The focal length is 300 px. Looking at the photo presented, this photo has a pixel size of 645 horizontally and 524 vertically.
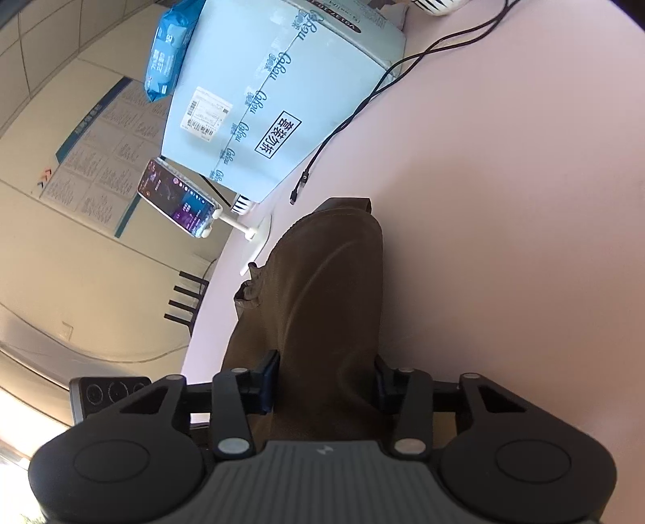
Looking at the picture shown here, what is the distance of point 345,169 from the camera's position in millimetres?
326

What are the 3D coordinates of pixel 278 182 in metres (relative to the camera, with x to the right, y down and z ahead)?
(-0.093, -0.213, 0.591)

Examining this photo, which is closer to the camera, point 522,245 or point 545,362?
point 545,362

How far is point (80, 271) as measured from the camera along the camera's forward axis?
1305 mm

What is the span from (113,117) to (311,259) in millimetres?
2298

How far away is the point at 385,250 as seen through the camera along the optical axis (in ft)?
0.671

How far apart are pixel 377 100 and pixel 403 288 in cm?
29.1

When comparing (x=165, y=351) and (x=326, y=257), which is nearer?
(x=326, y=257)

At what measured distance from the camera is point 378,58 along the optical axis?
11.49 inches

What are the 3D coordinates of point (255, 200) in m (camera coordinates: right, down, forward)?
(-0.159, -0.201, 0.673)

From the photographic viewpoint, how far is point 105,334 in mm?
1335

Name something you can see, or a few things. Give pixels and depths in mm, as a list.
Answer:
- pink table (503, 201): 133 mm
- brown garment (318, 290): 128 mm

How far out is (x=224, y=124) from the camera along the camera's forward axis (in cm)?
46.0

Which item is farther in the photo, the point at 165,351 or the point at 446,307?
the point at 165,351

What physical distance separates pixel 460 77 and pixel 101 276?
1818mm

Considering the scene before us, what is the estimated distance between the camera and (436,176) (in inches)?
7.38

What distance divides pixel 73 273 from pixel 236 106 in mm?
1563

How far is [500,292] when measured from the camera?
4.72 inches
